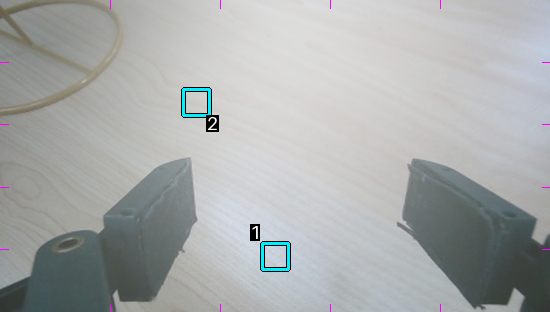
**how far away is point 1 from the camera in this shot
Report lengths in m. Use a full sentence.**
From where the picture was taken, point 1 is about 0.167 m away.

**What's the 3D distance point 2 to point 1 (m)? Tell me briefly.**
Straight-line distance, point 2 to point 1: 0.138 m.

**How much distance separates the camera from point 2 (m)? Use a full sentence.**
The distance between the lens and point 2 is 0.231 m.

